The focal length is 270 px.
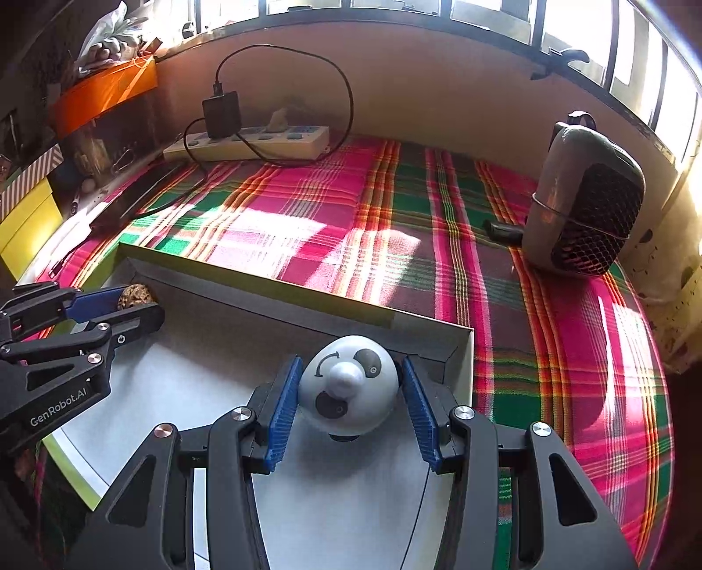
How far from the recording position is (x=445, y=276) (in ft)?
0.604

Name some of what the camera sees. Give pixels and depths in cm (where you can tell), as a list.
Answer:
- small grey heater (584, 196)
- walnut (136, 296): 13.3 cm
- white round gadget (349, 391): 9.9 cm

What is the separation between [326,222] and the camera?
0.711ft

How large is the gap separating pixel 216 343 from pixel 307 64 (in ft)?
1.342

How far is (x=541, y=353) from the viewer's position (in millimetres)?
146

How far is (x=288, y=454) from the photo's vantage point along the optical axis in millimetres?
107

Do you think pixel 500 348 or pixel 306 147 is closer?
pixel 500 348

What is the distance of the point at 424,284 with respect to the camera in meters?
0.179

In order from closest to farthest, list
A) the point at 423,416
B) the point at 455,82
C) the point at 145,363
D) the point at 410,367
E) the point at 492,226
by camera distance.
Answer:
the point at 423,416
the point at 410,367
the point at 145,363
the point at 492,226
the point at 455,82

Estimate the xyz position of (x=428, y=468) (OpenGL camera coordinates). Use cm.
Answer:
(3.7, -8.2, -10.4)

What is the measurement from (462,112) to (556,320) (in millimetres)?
322

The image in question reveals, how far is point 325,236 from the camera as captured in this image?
204 millimetres

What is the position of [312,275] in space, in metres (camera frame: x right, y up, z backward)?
(-0.024, 0.012, -0.178)

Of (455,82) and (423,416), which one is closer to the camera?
(423,416)

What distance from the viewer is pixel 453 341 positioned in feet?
0.399

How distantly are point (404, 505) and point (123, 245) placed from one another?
0.789ft

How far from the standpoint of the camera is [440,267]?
189 mm

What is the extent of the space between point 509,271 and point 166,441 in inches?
9.36
